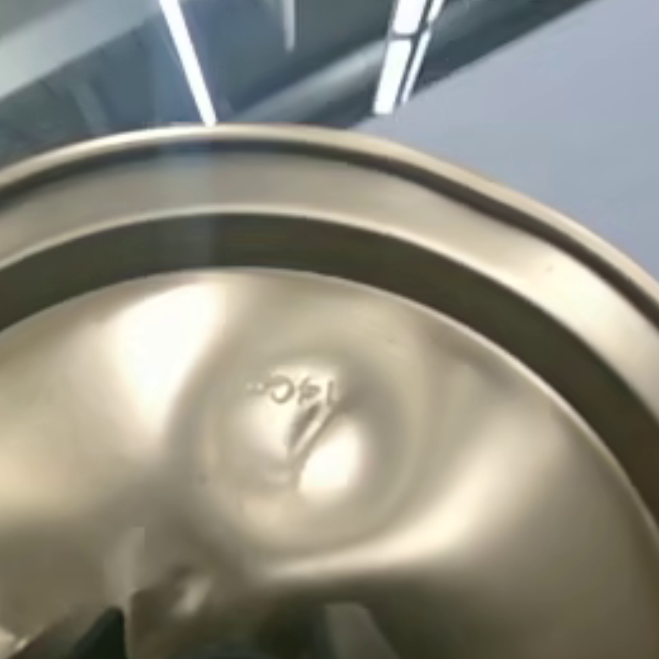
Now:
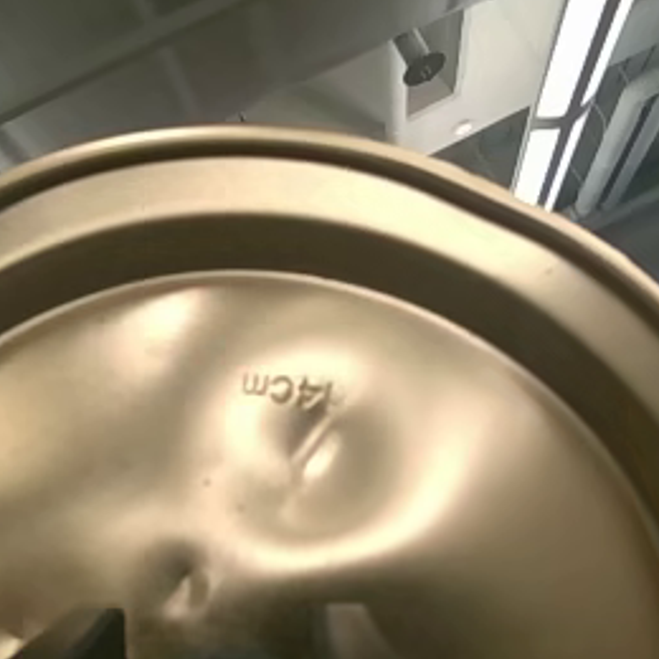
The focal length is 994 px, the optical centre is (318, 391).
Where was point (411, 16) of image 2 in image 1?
out of view
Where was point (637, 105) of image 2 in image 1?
out of view
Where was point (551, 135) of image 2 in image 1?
out of view
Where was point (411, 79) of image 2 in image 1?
out of view
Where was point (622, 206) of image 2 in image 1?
out of view
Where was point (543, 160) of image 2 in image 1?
out of view
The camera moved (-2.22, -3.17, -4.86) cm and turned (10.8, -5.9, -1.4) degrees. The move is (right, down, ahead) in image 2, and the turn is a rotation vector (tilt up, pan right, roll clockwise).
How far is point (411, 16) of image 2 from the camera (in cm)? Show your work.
Same point in image 1: out of view, so can't triangulate
Depth ≈ 193.2 cm
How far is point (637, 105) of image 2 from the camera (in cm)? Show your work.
Same point in image 1: out of view, so can't triangulate
Depth ≈ 328.3 cm
